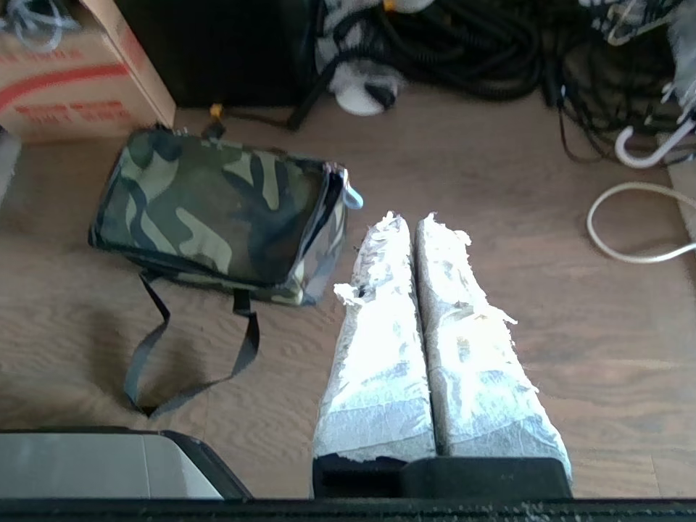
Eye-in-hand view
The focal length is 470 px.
**Question:** More than 1m between the camera and the surface at 21,406? (Y/N)
**Answer:** N

**Question:** Estimate the distance from the camera to the surface at 636,216. Measure in m. Answer in a sentence.
**Answer:** The range from the camera to the surface at 636,216 is 0.744m.

**Question:** Is the surface at 367,45 located more distant from the camera compared to the surface at 33,353? (Y/N)
**Answer:** Y

**Question:** What's the distance to the surface at 167,88 from the camera position (m)? Answer in a sentence.
**Answer:** The surface at 167,88 has a depth from the camera of 0.890m.

